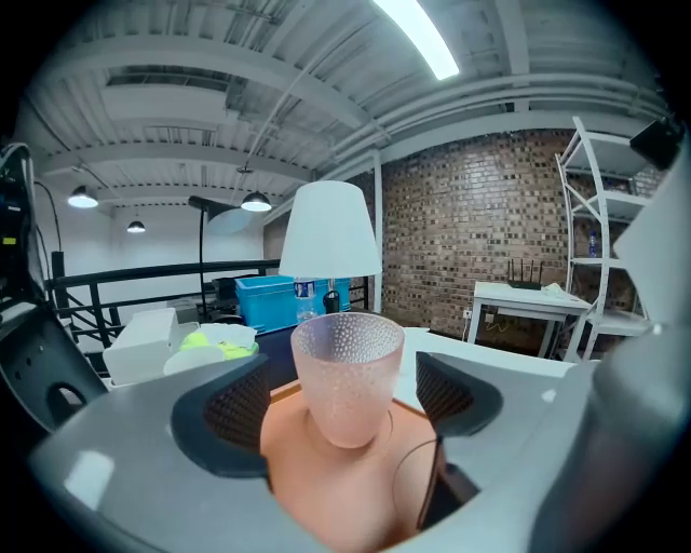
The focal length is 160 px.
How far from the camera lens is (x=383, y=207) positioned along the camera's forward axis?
7.409 feet

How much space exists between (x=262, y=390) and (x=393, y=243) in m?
2.31

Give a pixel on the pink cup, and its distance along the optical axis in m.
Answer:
(348, 355), 0.139 m

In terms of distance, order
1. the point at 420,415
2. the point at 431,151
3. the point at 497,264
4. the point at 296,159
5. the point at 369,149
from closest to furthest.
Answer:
the point at 420,415
the point at 497,264
the point at 431,151
the point at 369,149
the point at 296,159

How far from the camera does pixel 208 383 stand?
0.133ft

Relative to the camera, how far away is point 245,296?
0.42 m

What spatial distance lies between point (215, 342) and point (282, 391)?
0.635 ft

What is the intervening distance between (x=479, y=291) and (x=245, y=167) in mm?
3392

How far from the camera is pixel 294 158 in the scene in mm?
2834

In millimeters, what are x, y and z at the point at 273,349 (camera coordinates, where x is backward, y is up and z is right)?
(-381, -189, -185)

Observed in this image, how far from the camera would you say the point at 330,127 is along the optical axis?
6.604 feet

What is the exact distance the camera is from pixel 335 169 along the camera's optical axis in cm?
272.4

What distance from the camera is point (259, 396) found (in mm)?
62

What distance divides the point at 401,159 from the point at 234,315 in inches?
101.59

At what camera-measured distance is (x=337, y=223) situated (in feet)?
0.88

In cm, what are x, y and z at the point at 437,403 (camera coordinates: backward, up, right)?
(-6.0, -6.0, 4.4)

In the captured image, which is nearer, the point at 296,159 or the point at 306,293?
the point at 306,293

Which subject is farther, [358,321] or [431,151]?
[431,151]
